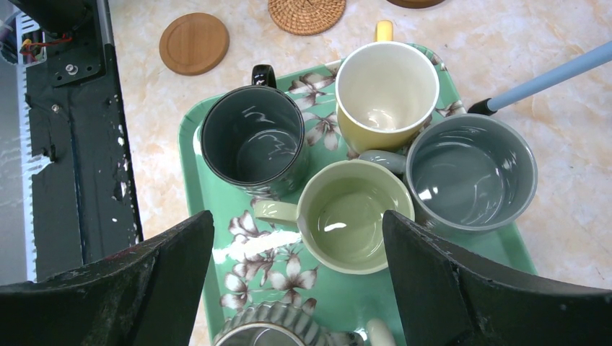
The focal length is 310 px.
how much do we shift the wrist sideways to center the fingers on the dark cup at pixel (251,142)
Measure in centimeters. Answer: Left by 5.5 centimeters.
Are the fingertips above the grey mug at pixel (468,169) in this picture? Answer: No.
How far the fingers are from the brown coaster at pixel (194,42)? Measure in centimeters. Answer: 33.9 centimeters.
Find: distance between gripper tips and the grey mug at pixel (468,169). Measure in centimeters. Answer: 22.1 centimeters.
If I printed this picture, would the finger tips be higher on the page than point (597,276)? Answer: Yes.
